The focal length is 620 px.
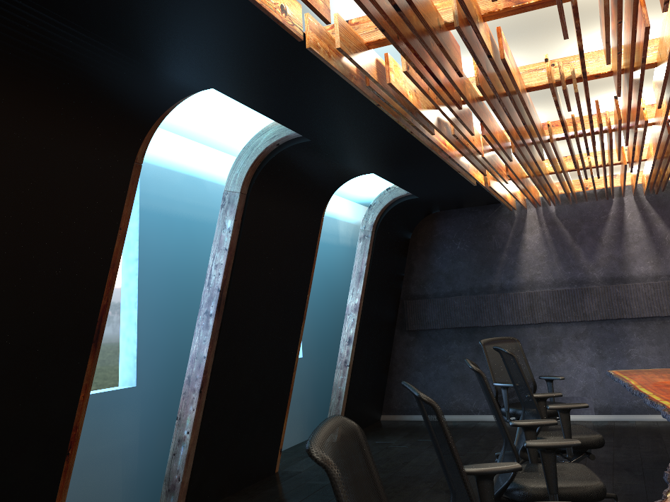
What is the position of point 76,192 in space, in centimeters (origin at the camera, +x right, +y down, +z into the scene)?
(-159, -36, 378)

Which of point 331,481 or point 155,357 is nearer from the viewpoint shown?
point 331,481

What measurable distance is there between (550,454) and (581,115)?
2538 millimetres

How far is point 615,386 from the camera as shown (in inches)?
341

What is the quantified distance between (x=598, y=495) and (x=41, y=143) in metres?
3.61

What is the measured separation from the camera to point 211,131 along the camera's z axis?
258 inches

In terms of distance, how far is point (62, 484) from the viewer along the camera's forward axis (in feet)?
13.9

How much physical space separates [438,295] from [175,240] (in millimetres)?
4656

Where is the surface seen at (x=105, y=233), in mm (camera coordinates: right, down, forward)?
(-1499, -114, 4067)

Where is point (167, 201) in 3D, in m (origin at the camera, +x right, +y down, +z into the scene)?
(-1.72, -0.51, 6.37)

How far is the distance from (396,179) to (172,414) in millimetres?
3383

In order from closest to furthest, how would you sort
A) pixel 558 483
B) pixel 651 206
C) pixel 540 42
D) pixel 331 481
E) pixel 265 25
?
1. pixel 331 481
2. pixel 265 25
3. pixel 558 483
4. pixel 540 42
5. pixel 651 206

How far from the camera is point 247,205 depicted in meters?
5.53

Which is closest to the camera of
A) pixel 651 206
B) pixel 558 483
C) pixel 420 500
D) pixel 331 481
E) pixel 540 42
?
pixel 331 481

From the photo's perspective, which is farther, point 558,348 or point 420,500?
point 558,348

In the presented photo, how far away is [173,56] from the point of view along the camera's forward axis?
3.44m

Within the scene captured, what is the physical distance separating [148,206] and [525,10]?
4.15 metres

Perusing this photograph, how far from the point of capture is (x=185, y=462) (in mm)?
5436

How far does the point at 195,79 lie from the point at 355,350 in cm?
543

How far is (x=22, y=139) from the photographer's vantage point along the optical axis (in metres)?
3.37

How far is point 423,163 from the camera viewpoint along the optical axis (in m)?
6.42

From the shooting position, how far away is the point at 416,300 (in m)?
9.82

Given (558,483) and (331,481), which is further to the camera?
(558,483)
